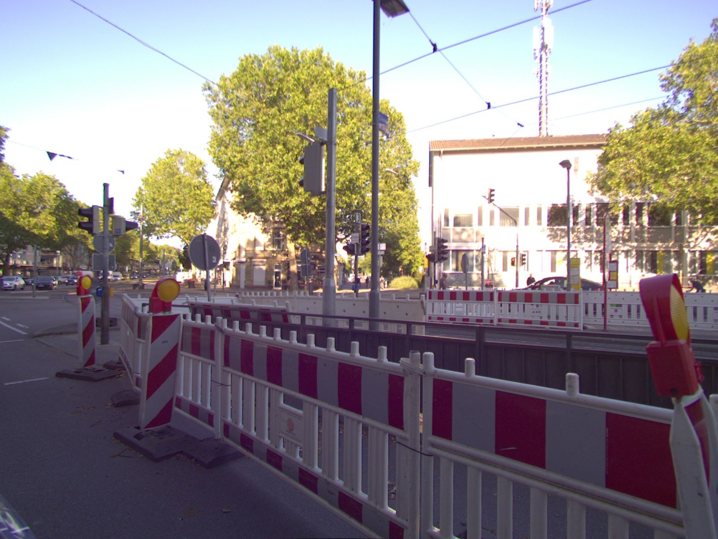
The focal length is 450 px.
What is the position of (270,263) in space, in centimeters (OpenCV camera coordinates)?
(-1068, -68, 5329)

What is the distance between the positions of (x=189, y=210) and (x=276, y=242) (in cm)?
1224

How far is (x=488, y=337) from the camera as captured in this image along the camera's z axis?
39.7 ft

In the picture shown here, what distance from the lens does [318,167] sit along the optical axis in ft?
17.3

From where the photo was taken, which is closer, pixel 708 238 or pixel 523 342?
pixel 523 342

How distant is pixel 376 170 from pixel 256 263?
5007cm

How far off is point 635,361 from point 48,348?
11.4 metres

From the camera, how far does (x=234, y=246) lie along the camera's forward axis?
57.2 meters

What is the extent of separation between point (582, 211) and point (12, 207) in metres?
72.5

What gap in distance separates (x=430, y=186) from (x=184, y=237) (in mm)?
33064

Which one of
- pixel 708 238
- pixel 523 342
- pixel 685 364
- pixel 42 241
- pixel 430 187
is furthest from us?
pixel 42 241

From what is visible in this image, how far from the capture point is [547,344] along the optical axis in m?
11.0

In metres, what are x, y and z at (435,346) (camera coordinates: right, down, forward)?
(1.68, 1.64, 10.02)

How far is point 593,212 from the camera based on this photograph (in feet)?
121

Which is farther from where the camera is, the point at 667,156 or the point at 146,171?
the point at 146,171

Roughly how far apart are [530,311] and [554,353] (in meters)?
4.59

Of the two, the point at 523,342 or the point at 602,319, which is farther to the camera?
the point at 602,319

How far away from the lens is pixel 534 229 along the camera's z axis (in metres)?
37.7

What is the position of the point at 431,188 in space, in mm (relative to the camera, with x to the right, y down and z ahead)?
(7184, -7825, 44820)

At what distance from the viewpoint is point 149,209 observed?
5847cm

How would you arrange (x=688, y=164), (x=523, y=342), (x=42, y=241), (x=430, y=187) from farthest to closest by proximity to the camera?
(x=42, y=241), (x=430, y=187), (x=688, y=164), (x=523, y=342)

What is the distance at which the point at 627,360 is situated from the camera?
852cm

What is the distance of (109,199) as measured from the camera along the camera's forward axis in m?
9.27
